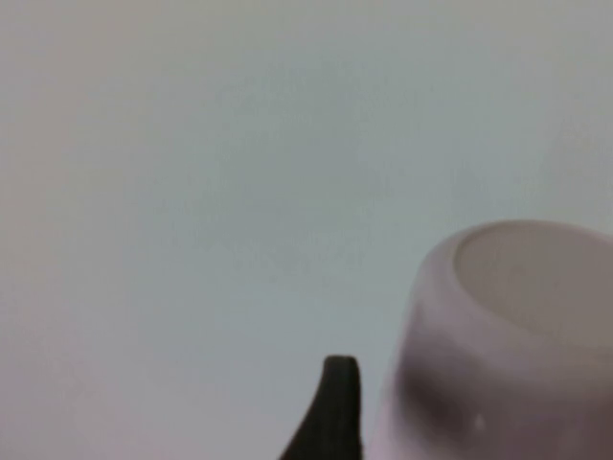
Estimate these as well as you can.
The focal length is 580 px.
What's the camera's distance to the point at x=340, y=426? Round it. 9 cm
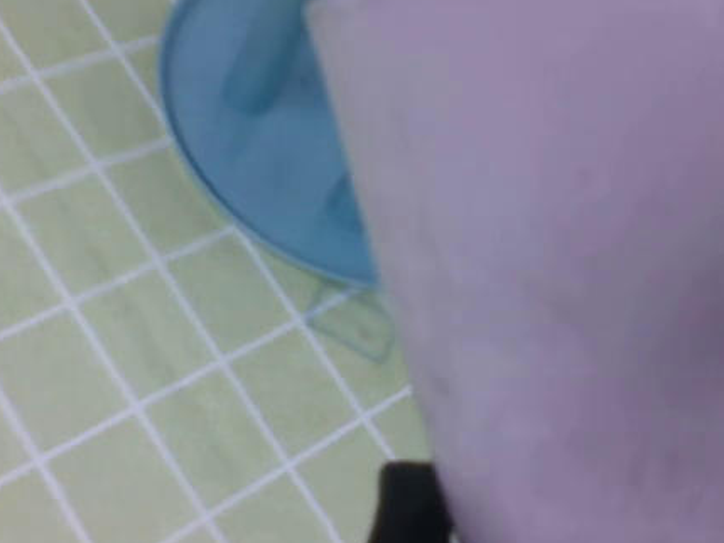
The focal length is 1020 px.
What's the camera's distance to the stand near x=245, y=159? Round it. 46 cm
